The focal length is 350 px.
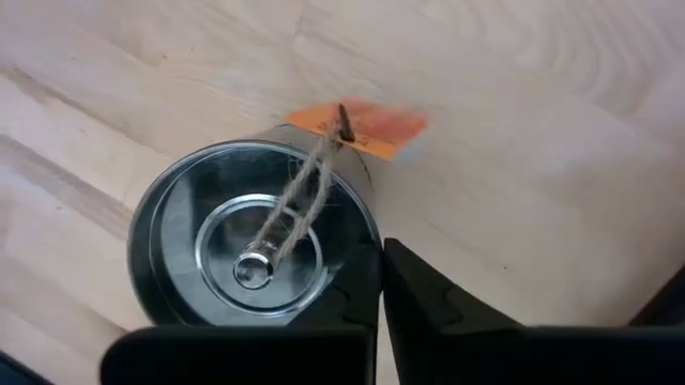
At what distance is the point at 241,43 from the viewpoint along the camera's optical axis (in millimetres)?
193

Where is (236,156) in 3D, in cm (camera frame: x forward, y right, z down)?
(10.4, -3.3, -1.2)

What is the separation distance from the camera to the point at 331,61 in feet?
0.61

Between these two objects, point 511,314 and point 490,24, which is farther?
point 511,314

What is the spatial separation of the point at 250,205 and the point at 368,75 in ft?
0.36

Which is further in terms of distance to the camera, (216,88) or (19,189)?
(19,189)

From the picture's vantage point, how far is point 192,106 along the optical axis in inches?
8.18

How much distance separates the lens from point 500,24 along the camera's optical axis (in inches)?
6.54

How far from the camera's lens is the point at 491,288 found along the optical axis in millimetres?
196

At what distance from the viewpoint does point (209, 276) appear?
0.362 feet

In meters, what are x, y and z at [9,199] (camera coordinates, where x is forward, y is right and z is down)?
(0.253, -0.249, 0.003)

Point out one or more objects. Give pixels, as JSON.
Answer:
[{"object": "orange tag", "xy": [369, 127]}]

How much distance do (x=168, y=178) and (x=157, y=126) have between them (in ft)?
0.44

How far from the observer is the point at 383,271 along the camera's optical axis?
87mm

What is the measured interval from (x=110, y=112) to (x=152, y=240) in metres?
0.16

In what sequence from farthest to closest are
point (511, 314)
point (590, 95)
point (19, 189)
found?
point (19, 189) > point (511, 314) > point (590, 95)

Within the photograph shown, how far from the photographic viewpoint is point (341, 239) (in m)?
0.11

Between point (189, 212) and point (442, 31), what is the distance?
14.5cm
